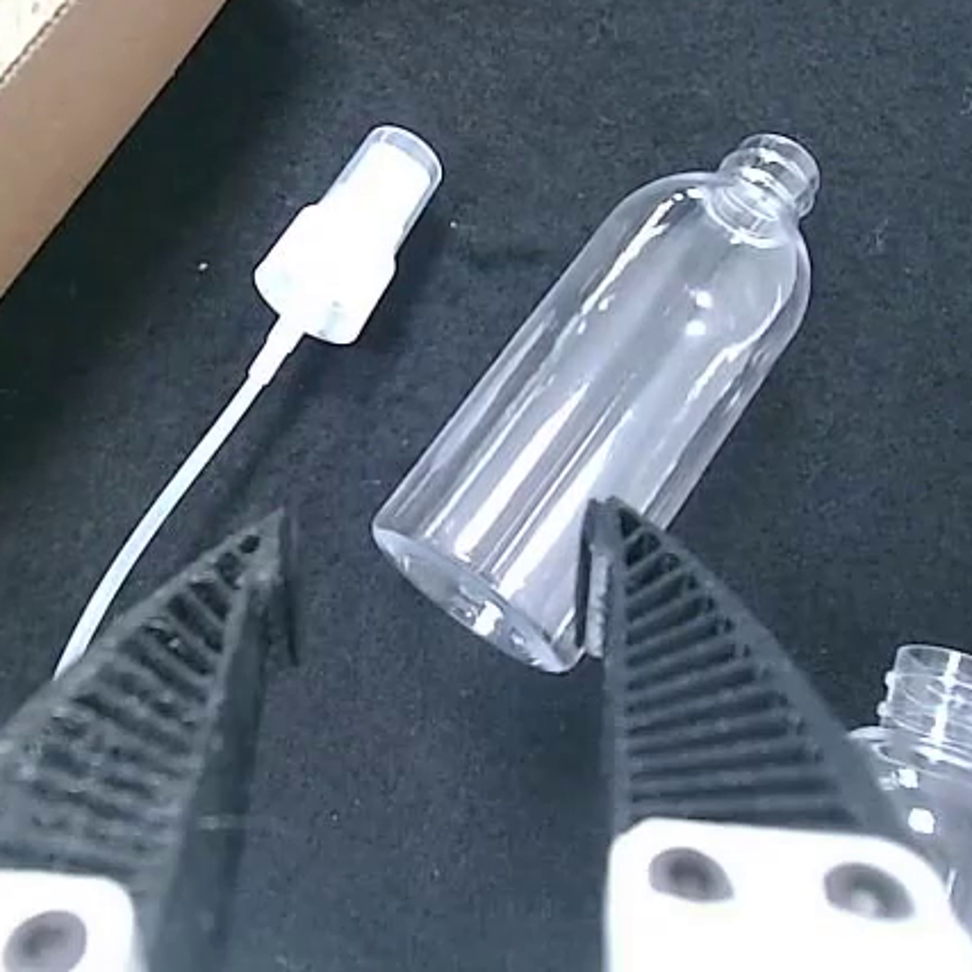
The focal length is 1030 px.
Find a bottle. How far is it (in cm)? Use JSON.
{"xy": [629, 374], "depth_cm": 18.4}
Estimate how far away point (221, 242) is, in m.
0.212
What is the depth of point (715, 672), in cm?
10.3
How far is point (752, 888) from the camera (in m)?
0.075
